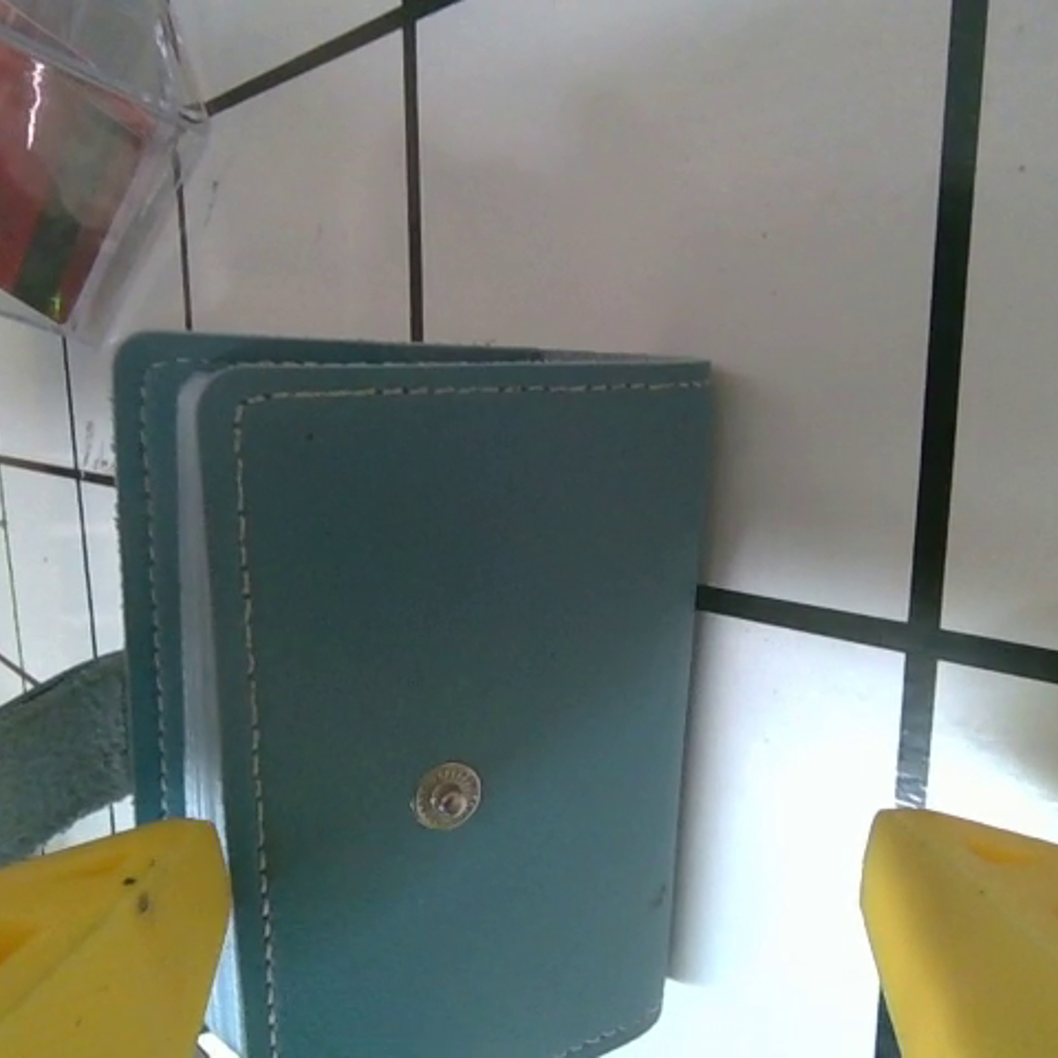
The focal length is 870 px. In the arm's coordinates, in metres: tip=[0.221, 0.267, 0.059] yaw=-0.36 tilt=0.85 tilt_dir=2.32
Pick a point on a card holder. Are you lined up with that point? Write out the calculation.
Card holder: at (459, 662)
Spot straight below the gripper: (776, 744)
Error right in the image ≈ -0.018 m
Error up in the image ≈ 0.018 m
Image right, in the arm's axes = (cos(yaw), sin(yaw)) = (cos(-0.36), sin(-0.36)) = (0.936, -0.352)
Image up, in the arm's axes = (-sin(yaw), cos(yaw)) = (0.352, 0.936)
Move = error right × image right + error up × image up = -0.018 × (0.936, -0.352) + 0.018 × (0.352, 0.936) = (-0.011, 0.023) m
New position = tip + move = (0.221, 0.267) + (-0.011, 0.023) = (0.210, 0.290) m
Distance to move = √((-0.011)² + 0.023²) = 0.025 m
Lined up (within 0.02 m)? 0.025 ≥ 0.02, so no
